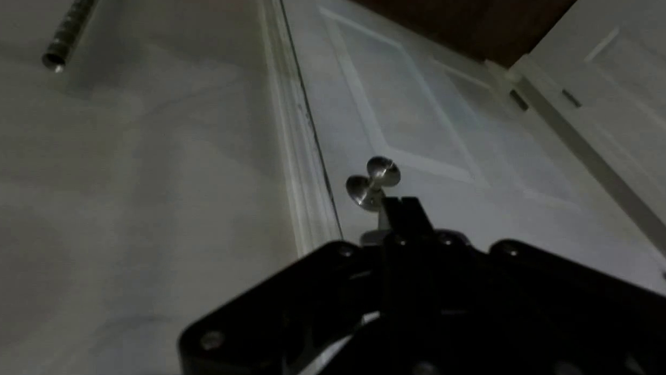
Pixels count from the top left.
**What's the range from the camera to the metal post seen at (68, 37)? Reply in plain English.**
Around 440 mm.

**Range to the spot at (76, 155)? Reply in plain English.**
It's about 390 mm away.

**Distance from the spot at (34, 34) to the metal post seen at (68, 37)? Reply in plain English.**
About 79 mm.

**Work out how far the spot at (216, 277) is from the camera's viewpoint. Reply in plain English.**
Its depth is about 368 mm.

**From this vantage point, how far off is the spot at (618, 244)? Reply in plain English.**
That's 866 mm.

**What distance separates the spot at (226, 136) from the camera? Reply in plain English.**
Somewhere near 514 mm.

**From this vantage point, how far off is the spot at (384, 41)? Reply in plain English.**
Close to 1082 mm.

